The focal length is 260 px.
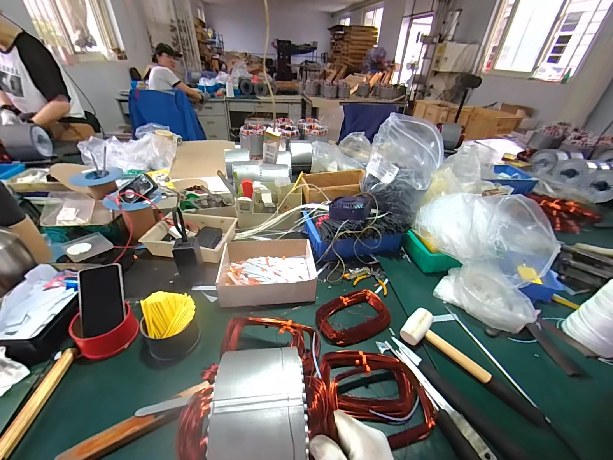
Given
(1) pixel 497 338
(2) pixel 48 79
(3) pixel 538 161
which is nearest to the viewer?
(1) pixel 497 338

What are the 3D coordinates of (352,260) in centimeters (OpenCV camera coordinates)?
(14.4, 9.6, 80.9)

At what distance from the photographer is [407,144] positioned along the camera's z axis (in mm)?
832

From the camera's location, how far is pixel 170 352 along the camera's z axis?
1.772 ft

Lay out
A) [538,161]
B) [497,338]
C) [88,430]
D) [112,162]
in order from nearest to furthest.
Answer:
[88,430] < [497,338] < [112,162] < [538,161]

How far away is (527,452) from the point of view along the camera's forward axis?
43.5cm

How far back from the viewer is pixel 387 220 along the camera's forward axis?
0.795 metres

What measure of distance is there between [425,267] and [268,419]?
64.8 centimetres

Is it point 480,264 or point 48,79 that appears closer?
point 480,264

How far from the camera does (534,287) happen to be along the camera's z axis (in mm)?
741

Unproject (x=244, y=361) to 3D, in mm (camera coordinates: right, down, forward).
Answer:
(-81, 170, 333)

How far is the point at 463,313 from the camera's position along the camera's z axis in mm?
655

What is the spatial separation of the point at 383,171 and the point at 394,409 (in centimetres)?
63.2

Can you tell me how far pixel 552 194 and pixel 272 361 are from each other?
5.188ft

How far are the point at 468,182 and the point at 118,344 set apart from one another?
118.0 centimetres

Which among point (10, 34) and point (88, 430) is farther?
point (10, 34)

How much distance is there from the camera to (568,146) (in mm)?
1955

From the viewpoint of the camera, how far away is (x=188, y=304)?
1.788 ft

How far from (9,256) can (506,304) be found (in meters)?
1.213

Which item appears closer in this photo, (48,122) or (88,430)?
(88,430)

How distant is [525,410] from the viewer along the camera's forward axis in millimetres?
481

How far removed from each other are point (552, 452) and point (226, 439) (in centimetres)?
54.9

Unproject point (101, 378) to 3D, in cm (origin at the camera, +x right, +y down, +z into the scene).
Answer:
(-39.1, 28.4, 49.2)
